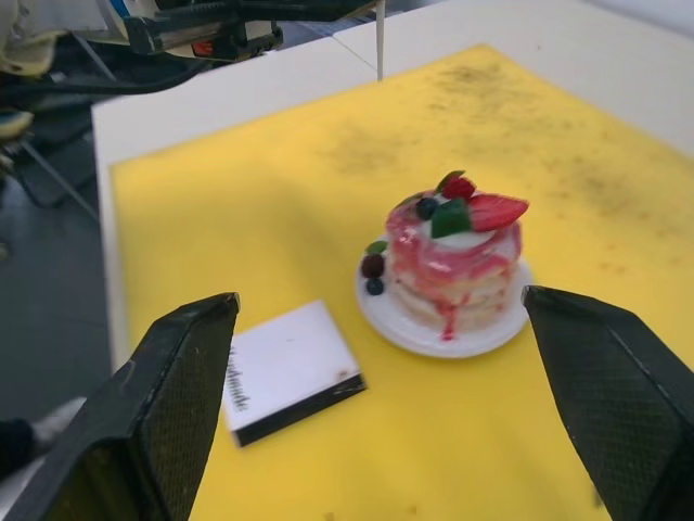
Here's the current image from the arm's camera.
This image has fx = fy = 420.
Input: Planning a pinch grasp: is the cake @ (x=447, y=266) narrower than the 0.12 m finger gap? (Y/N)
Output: Y
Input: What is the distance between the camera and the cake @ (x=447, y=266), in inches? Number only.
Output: 9.1
